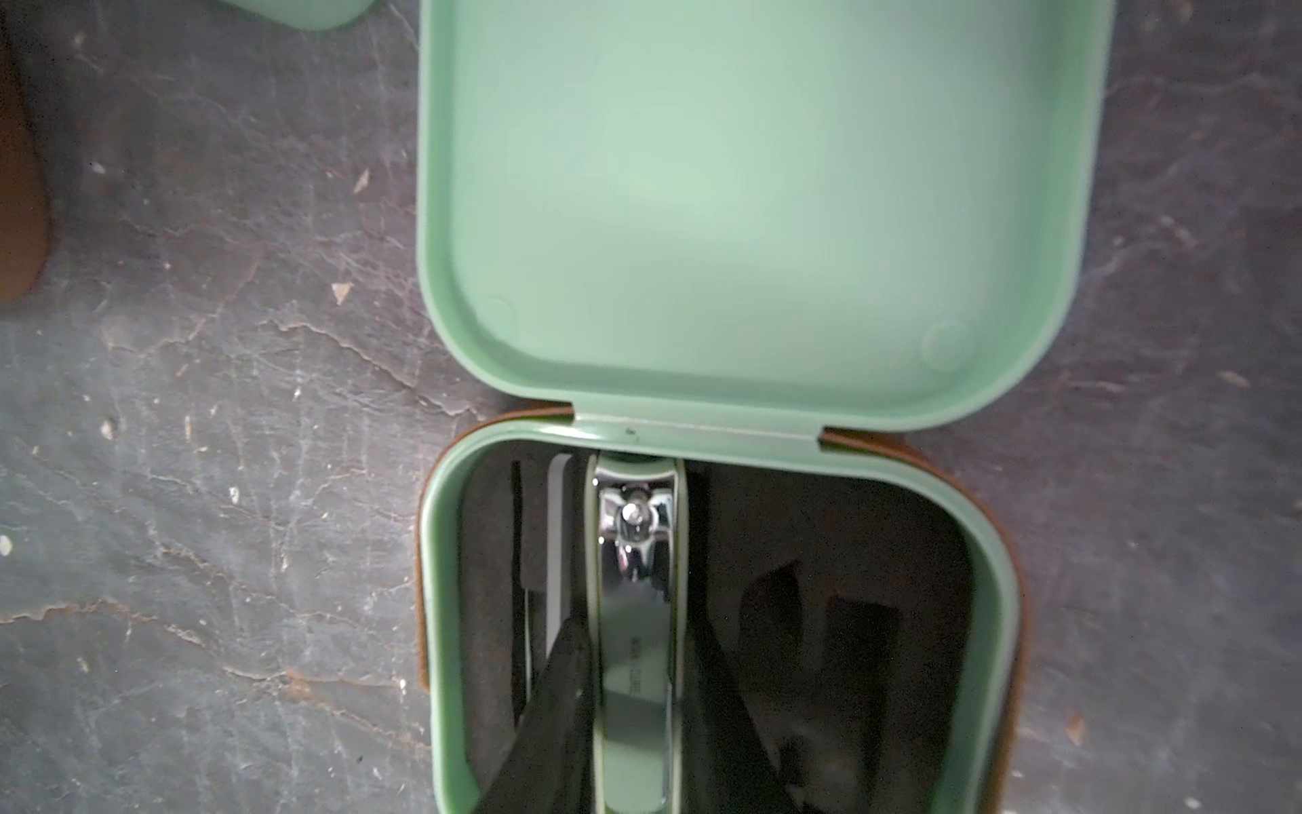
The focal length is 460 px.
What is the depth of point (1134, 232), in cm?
7.8
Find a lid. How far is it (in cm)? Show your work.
Position in the image: (753, 207)
Edges: (420, 215), (1086, 215)
Span in pixels = 1086 - 420 = 666 px
True span ≈ 12.8 cm
Distance from the camera = focal length · true span / span in pixels = 460 · 12.8 / 666 = 8.8 cm
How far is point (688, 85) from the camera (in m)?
0.086
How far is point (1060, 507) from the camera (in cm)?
8.7
